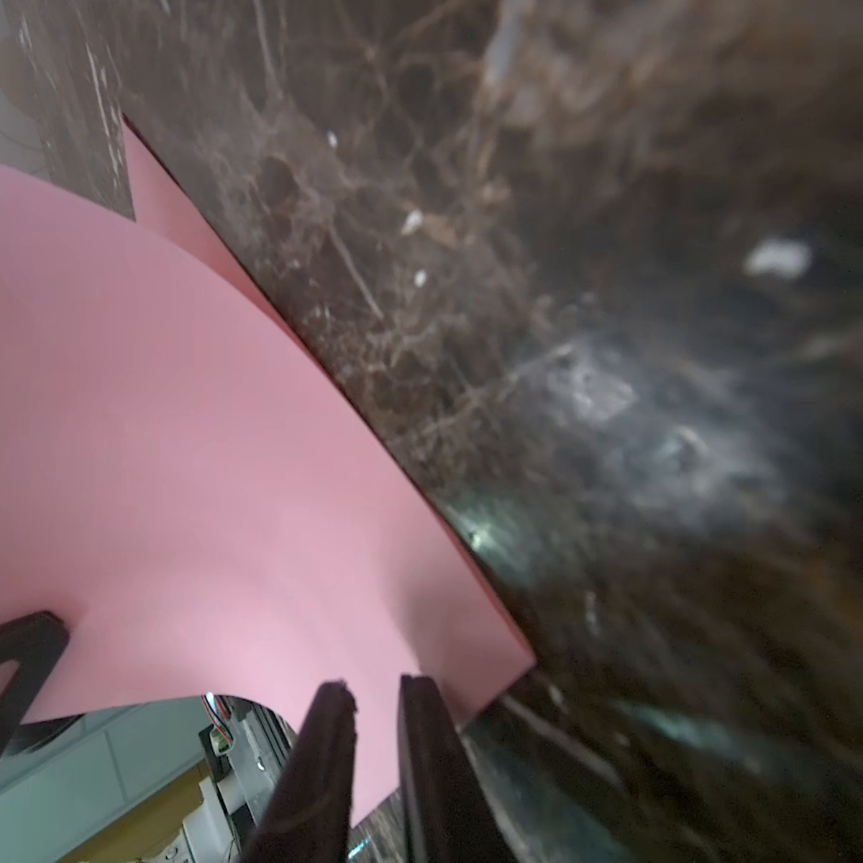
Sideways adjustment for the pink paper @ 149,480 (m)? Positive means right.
-0.067
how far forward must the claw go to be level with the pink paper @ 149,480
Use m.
0.059
